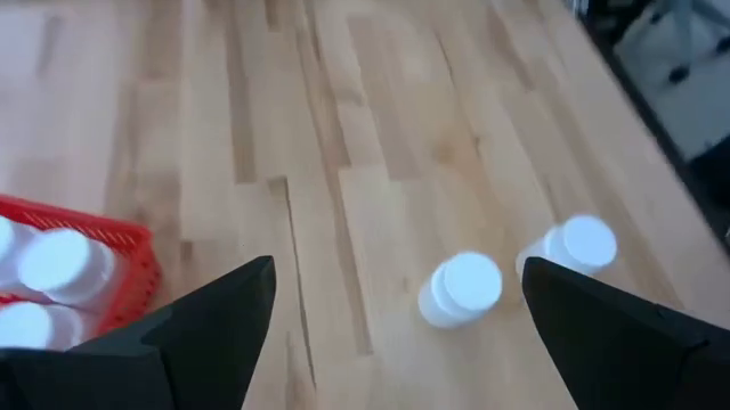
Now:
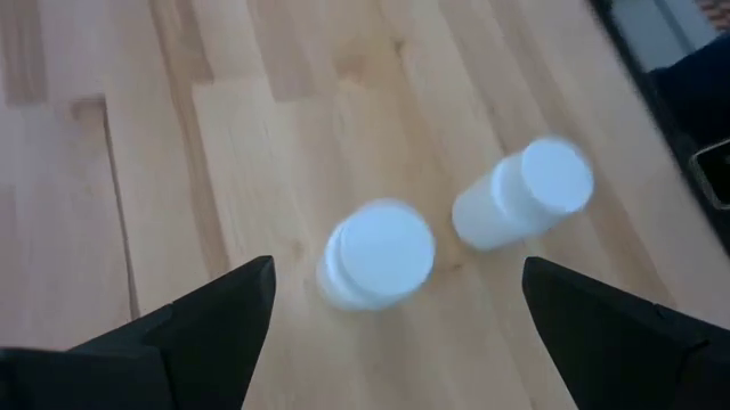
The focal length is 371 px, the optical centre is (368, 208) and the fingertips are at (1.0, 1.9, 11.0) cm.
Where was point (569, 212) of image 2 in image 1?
[600, 266]
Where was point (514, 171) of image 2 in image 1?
[559, 237]
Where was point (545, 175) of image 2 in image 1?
[580, 241]
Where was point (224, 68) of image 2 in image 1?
[357, 158]
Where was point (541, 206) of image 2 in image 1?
[577, 261]
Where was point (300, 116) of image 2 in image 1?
[407, 192]
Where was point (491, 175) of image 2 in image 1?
[543, 239]
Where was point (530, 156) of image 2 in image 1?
[570, 229]
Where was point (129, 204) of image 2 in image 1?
[300, 248]
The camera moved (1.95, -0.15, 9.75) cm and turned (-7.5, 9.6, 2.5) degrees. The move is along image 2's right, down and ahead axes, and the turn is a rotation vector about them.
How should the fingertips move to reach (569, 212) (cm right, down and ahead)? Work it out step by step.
In image 1: (600, 266)
Lens distortion: small
Without the rotation = (600, 266) rotated by (7.5, -9.6, -2.5) degrees = (520, 206)
Parallax in x = 520 − 569 = -49 px
Pixels from centre = 520 − 368 = 152 px
Depth = (focal length × move right − pixels from centre × move ahead) ÷ parallax = (371 × 1.95 − 152 × 9.75) ÷ (-49) = (723.45 − 1482) ÷ (-49) = -758.55 ÷ (-49) = 15.5 cm
Right of the camera = (x − centre x) × depth ÷ focal length = (569 − 368) × 15.5 ÷ 371 = 8.4 cm
Down from the camera = (y − centre y) × depth ÷ focal length = (212 − 208) × 15.5 ÷ 371 = 0.2 cm
From the fingertips = (right, down, depth) − fingertips = (8.4, 0.2, 15.5) − (1.0, 1.9, 11.0) = (7.4, -1.7, 4.5) cm
Is that point where the fingertips would close? no
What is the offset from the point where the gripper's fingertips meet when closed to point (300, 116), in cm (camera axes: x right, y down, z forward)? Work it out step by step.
In image 1: (407, 192)
Lens distortion: small
Without the rotation = (407, 192) rotated by (7.5, -9.6, -2.5) degrees = (343, 142)
Parallax in x = 343 − 300 = 43 px
Pixels from centre = 343 − 368 = -25 px
Depth = (focal length × move right − pixels from centre × move ahead) ÷ parallax = (371 × 1.95 − (-25) × 9.75) ÷ 43 = (723.45 − (-243.75)) ÷ 43 = 967.2 ÷ 43 = 22.5 cm
Right of the camera = (x − centre x) × depth ÷ focal length = (300 − 368) × 22.5 ÷ 371 = -4.1 cm
Down from the camera = (y − centre y) × depth ÷ focal length = (116 − 208) × 22.5 ÷ 371 = -5.6 cm
From the fingertips = (right, down, depth) − fingertips = (-4.1, -5.6, 22.5) − (1.0, 1.9, 11.0) = (-5.1, -7.5, 11.5) cm
Is that point where the fingertips would close? no
